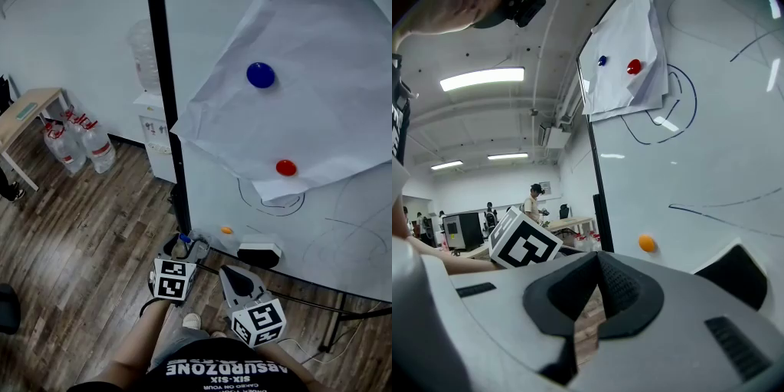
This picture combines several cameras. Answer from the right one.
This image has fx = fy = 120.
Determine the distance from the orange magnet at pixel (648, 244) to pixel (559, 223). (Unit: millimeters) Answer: Roughly 2686 mm in a straight line.
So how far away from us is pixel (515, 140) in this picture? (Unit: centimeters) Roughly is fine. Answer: I'd estimate 321 cm.
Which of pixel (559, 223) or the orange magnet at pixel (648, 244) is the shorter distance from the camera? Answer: The orange magnet at pixel (648, 244), it seems.
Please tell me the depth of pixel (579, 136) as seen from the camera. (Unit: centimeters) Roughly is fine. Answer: Estimated at 268 cm.
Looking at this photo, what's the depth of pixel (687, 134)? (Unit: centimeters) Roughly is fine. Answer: About 9 cm.
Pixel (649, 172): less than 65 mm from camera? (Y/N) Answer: N
